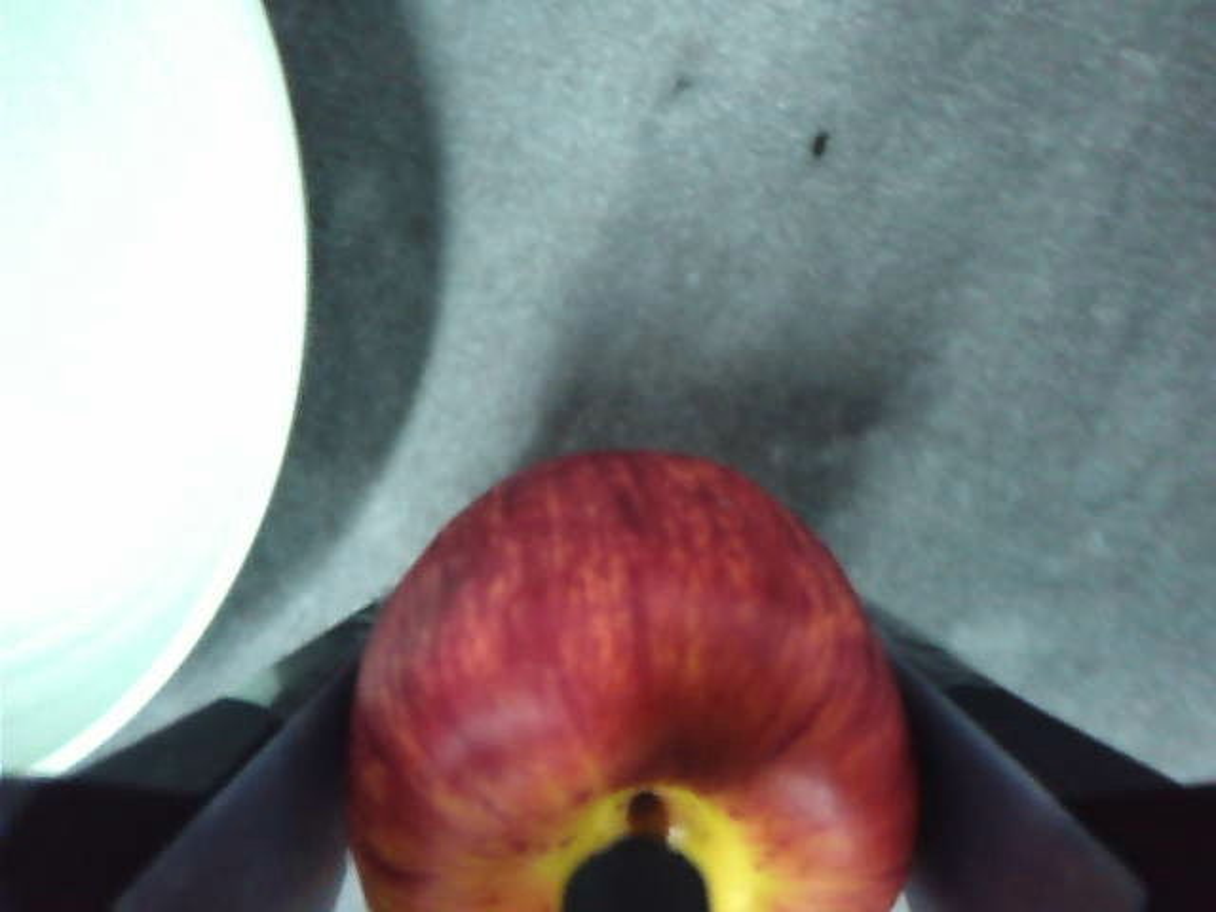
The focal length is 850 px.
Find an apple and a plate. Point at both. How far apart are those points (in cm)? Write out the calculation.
Apple: at (622, 650), depth ~ 8.2 cm
Plate: at (154, 228), depth ~ 14.6 cm
Offset across the image ~ 9.8 cm
Depth offset = 14.6 - 8.2 = 6.4 cm
Straight-line distance = sqrt(offset across the image**2 + depth offset**2) = sqrt(9.8**2 + 6.4**2) = 11.7 cm
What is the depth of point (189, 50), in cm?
13.4
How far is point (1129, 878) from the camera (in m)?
0.072
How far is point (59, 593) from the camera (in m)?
0.159
